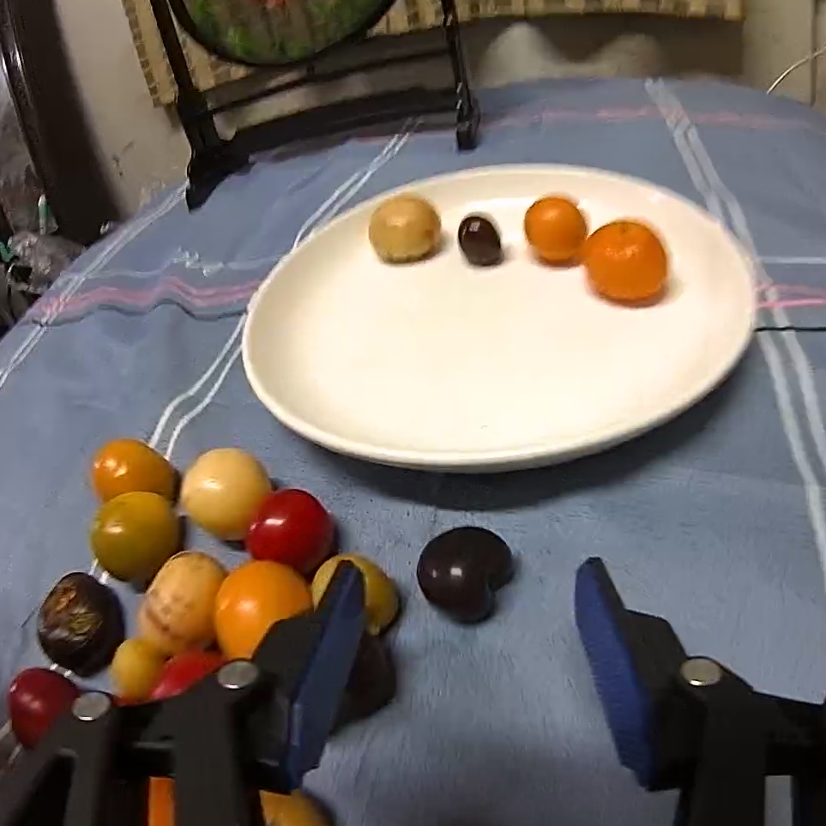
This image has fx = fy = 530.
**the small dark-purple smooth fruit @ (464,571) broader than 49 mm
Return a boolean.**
False

